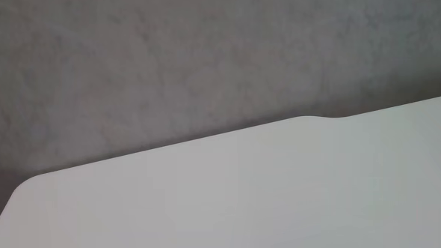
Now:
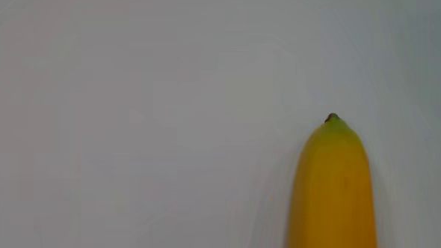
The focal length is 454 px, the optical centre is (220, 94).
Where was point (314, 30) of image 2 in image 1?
[415, 219]
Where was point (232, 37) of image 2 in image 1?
[344, 237]
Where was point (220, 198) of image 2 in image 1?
out of view
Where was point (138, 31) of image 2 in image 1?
[264, 243]
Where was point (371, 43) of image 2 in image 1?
out of view
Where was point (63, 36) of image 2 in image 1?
out of view
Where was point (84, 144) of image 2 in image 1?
out of view
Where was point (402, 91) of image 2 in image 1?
out of view
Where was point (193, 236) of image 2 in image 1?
out of view
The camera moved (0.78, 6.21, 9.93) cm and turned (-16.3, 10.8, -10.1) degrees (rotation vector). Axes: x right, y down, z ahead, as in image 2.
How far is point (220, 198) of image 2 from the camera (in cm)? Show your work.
Match in image 1: out of view, so can't triangulate
Depth ~ 28.0 cm
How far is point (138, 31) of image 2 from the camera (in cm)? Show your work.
Match in image 1: (264, 243)
Lens distortion: small
Without the rotation = (264, 243) rotated by (16.3, -10.8, 10.1) degrees = (163, 107)
Parallax in y = 107 - 31 = 76 px
Pixels from centre = 107 - 94 = 13 px
Depth = (focal length * move down - pixels from centre * move ahead) / parallax = (454 * 6.21 - 13 * 9.93) / 76 = (2819.34 - 129.09) / 76 = 2690.25 / 76 = 35.4 cm
